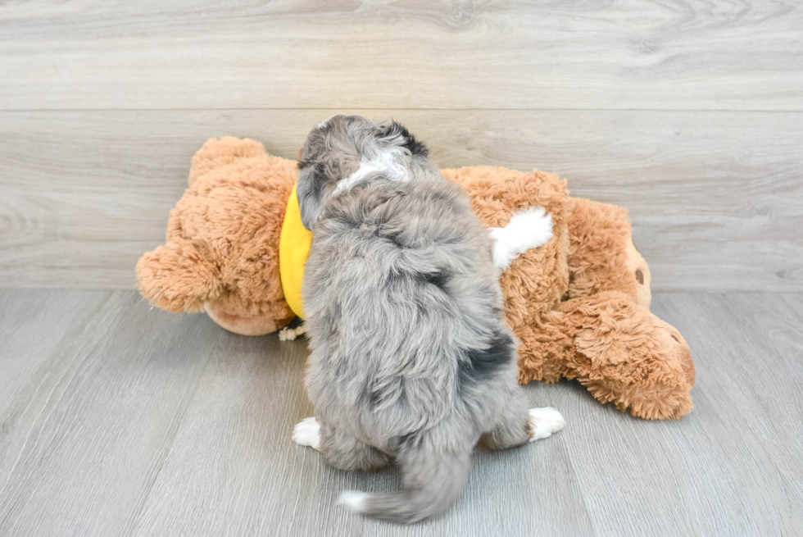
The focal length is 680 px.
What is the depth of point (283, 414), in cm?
57.9
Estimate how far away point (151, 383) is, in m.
0.615
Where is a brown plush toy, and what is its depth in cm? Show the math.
Position in the image: (538, 284)
Edge pixels: (170, 219), (682, 338)
Apparent span = √((682 - 170)² + (338 - 219)²) = 526 px
True span ≈ 45.2 cm
Distance = focal length · true span / apparent span = 680 · 45.2 / 526 = 58.4 cm
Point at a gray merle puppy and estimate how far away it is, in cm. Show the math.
Position in the image: (401, 319)
Edge pixels: (356, 116), (441, 509)
Apparent span = √((441 - 356)² + (509 - 116)²) = 402 px
True span ≈ 27.9 cm
Distance = focal length · true span / apparent span = 680 · 27.9 / 402 = 47.2 cm
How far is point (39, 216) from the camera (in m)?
0.702
